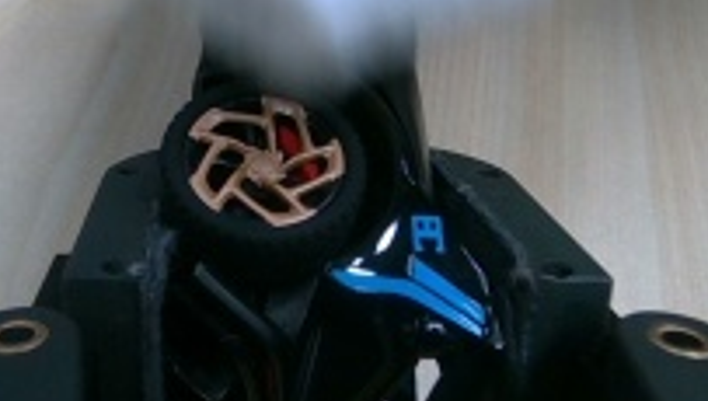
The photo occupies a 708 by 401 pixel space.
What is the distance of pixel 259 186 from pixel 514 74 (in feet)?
0.406

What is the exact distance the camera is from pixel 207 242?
2.91 inches

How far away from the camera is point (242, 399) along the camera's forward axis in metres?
0.078

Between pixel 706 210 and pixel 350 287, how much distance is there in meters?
0.127

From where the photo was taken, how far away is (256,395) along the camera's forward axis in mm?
76

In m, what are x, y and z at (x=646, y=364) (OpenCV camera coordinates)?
(0.023, 0.013, 0.066)

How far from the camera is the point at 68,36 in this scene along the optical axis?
167mm

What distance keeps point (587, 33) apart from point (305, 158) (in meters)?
0.144

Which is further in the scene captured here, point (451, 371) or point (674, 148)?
point (674, 148)

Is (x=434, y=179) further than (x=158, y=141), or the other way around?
(x=158, y=141)

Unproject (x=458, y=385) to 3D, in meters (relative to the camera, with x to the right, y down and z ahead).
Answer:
(0.010, 0.018, 0.077)

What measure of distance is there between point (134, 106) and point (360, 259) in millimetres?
100

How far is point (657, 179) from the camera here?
0.588 ft

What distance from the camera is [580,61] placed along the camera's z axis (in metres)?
0.195

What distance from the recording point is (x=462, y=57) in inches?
7.42

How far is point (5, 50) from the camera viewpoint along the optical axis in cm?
16.1

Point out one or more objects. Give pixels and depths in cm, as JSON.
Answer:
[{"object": "copper-spoked wheel", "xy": [263, 162], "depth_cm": 7.7}, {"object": "small black toy car", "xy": [315, 336], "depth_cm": 7.7}]

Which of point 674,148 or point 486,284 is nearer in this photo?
point 486,284
